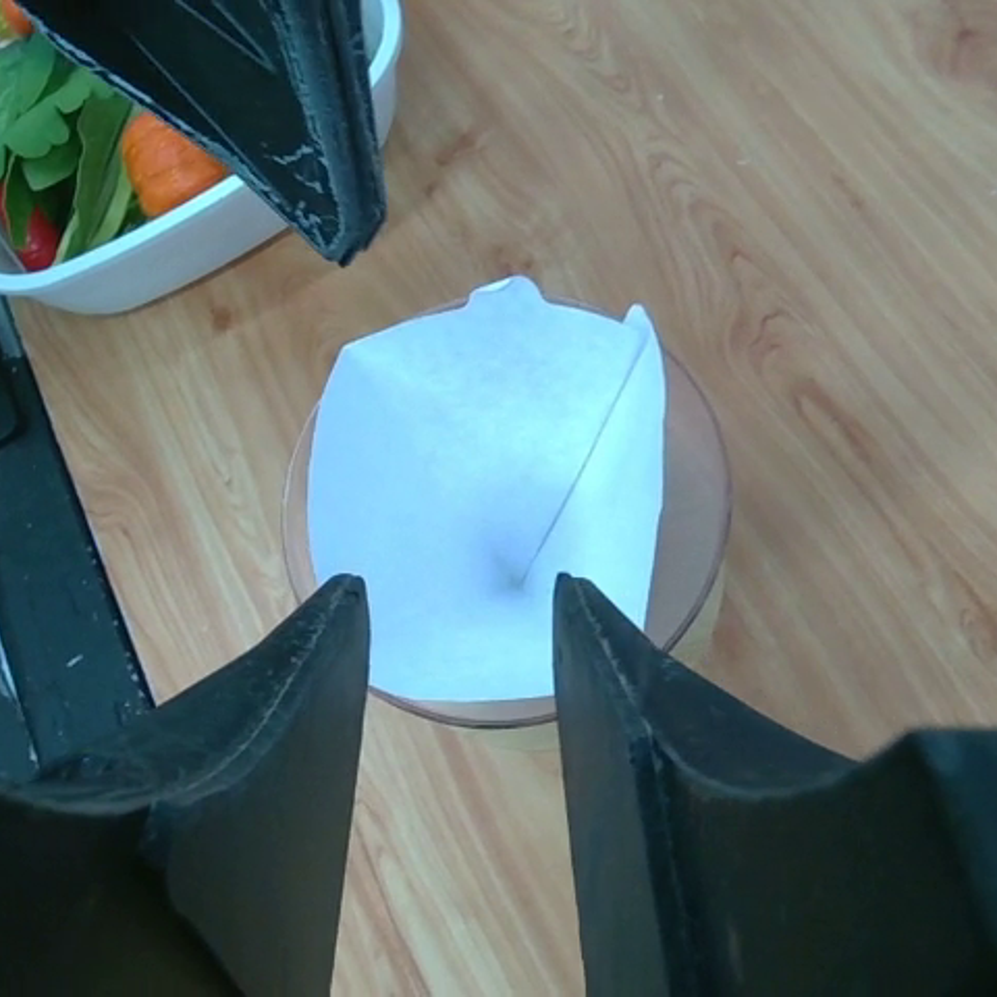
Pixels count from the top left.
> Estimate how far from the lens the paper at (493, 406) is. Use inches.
around 9 in
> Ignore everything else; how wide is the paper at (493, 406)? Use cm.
around 9 cm
